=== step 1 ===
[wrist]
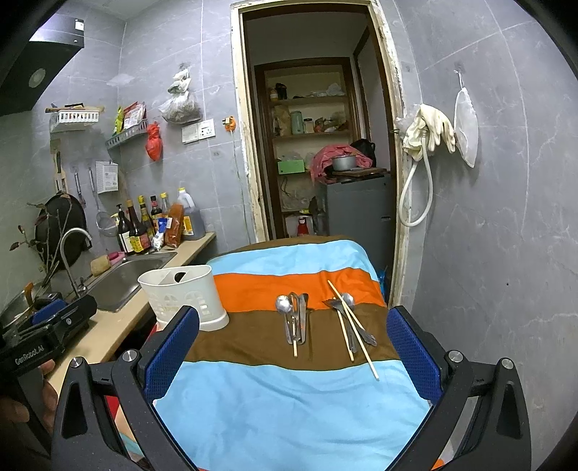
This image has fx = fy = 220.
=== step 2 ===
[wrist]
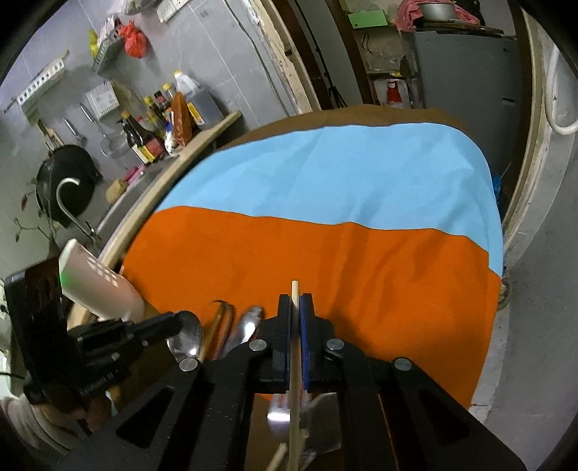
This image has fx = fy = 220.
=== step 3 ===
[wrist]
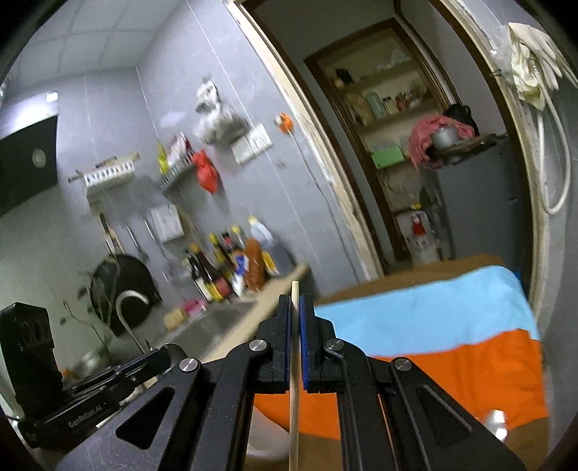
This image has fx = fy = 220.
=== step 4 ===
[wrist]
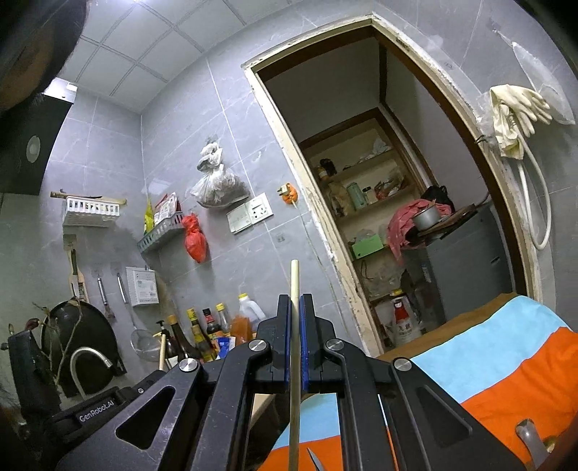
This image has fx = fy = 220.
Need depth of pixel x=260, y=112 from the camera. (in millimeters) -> approx. 775 millimeters
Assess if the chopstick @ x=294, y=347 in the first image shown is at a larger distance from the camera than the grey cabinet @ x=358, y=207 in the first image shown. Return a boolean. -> false
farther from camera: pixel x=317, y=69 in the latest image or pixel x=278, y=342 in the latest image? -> pixel x=317, y=69 in the latest image
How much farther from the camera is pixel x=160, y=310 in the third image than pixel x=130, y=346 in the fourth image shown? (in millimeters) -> 225 millimeters
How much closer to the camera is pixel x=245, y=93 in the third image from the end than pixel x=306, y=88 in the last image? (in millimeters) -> 767 millimeters
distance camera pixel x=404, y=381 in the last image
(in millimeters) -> approx. 54 millimeters
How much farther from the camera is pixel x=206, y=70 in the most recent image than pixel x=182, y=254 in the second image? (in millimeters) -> 627 millimeters
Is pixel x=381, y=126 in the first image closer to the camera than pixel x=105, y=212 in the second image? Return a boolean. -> false
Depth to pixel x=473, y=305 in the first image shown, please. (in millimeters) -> approx. 586 millimeters
